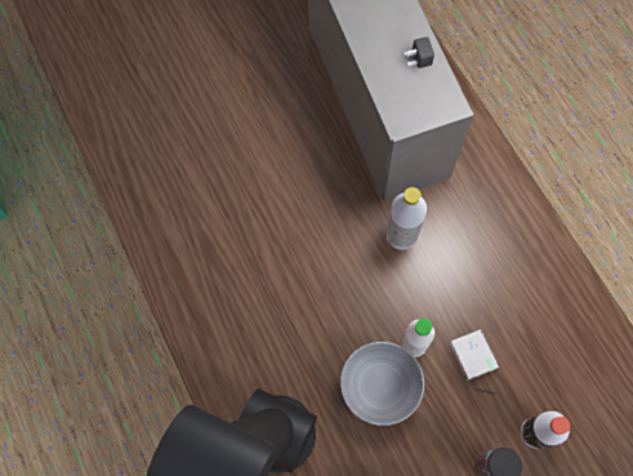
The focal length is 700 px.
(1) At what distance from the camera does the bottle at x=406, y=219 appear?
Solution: 1.32 metres
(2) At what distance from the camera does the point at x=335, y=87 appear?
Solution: 1.58 metres
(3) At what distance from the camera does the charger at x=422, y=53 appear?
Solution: 1.27 metres
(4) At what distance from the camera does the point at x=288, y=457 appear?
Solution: 1.18 metres
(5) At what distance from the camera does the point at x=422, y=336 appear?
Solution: 1.25 metres
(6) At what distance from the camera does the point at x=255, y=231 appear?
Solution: 1.48 metres
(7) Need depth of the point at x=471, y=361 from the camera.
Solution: 1.35 metres
